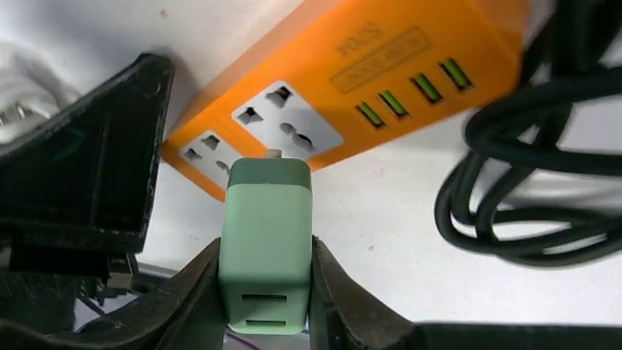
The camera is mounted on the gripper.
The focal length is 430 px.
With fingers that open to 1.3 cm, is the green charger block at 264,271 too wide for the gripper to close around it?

Yes.

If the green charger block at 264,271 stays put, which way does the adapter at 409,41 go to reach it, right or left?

Left.

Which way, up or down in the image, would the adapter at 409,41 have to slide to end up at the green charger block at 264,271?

Down.

